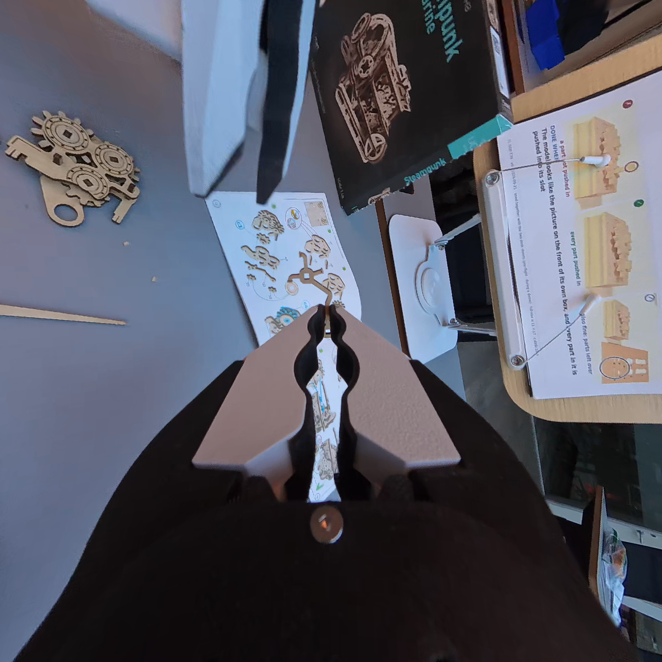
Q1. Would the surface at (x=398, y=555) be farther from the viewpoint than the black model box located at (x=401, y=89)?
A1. nope

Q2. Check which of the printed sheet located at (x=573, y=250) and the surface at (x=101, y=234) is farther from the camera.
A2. the printed sheet located at (x=573, y=250)

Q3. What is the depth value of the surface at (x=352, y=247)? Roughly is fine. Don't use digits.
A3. thirty-four centimetres

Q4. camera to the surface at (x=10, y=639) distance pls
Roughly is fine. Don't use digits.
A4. fourteen centimetres

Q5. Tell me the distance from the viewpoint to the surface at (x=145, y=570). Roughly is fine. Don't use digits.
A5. four centimetres

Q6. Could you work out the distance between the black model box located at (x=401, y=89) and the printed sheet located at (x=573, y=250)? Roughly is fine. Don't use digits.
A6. twenty-two centimetres

